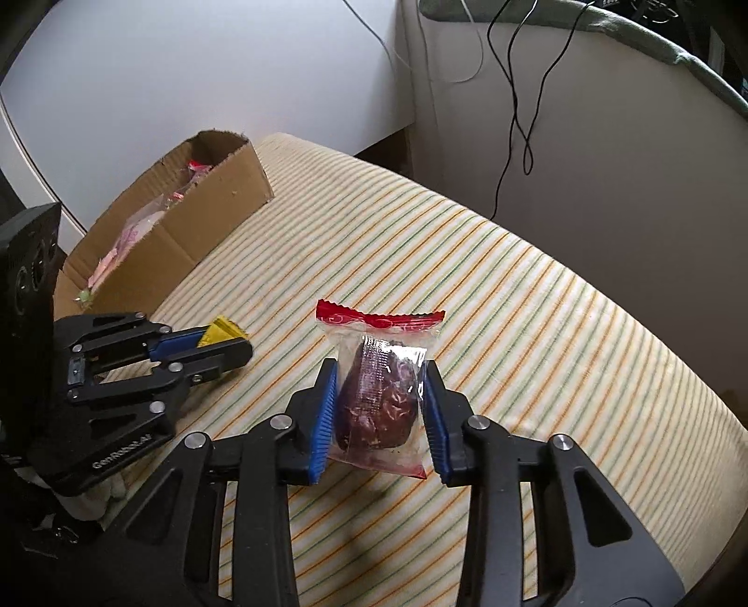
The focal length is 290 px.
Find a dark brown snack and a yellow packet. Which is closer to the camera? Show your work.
Dark brown snack: pixel (377, 399), depth ~ 9.7 cm
Yellow packet: pixel (222, 329), depth ~ 15.2 cm
Compare the depths: 9.7 < 15.2
Closer to the camera: dark brown snack
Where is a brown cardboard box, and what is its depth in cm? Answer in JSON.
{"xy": [234, 188], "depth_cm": 20.9}
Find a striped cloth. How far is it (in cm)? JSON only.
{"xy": [541, 353], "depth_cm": 13.8}
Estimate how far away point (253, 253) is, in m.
0.213
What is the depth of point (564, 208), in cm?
40.7
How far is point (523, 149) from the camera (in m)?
0.400
